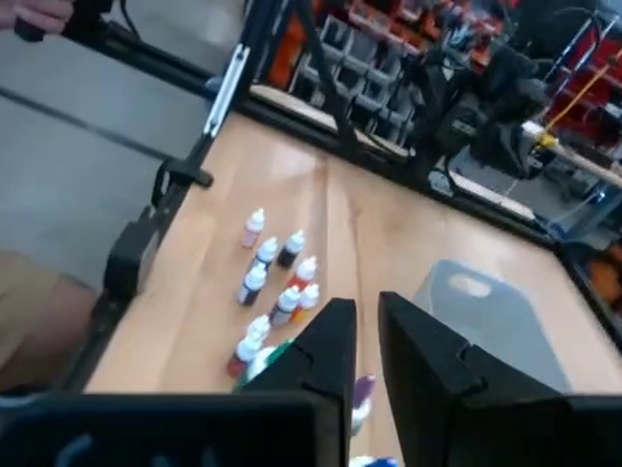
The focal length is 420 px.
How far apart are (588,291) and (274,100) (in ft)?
2.260

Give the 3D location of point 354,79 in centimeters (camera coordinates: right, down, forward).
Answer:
(23.3, -81.4, 221.8)

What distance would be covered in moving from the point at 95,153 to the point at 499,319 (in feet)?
5.549

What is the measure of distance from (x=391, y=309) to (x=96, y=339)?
30.1 centimetres

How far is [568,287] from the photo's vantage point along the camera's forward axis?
2.521 ft

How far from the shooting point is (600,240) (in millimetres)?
3283

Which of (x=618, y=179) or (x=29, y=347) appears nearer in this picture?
(x=29, y=347)

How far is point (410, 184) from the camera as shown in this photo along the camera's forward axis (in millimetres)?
786

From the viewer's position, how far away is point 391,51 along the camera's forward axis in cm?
213.6

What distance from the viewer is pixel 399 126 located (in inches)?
90.82

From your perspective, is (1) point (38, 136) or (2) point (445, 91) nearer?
(2) point (445, 91)

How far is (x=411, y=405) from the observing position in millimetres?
79

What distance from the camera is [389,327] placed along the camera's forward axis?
0.092 m

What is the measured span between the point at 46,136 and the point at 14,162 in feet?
0.681

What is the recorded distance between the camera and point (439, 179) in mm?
805

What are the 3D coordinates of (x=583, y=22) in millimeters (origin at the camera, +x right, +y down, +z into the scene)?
(2736, -2110, 4061)

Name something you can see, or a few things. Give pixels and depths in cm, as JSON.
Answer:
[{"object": "bottles", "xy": [253, 284], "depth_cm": 39.4}]
